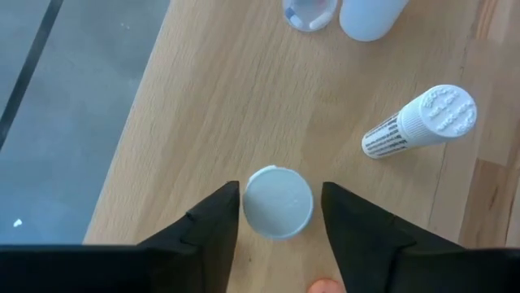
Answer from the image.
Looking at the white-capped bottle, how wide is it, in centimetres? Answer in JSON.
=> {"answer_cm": 2.6}
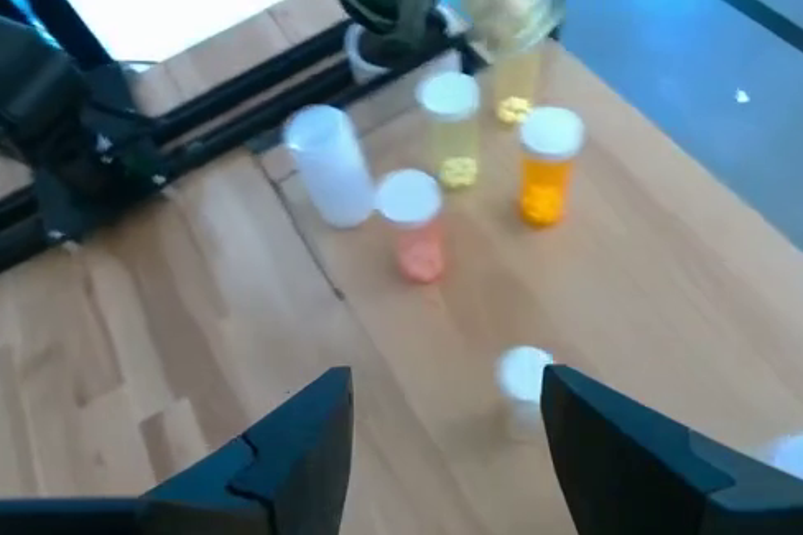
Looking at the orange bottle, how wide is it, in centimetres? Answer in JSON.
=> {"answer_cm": 2.2}
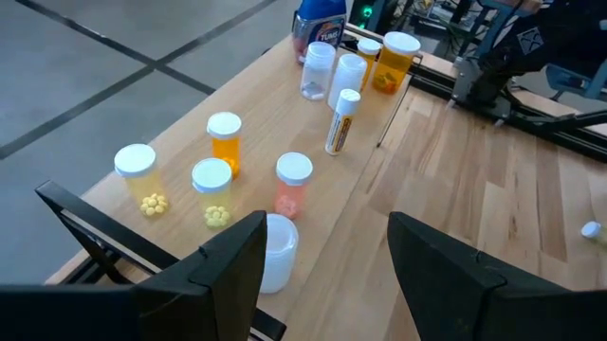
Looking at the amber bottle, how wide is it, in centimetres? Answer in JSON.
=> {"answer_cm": 4.0}
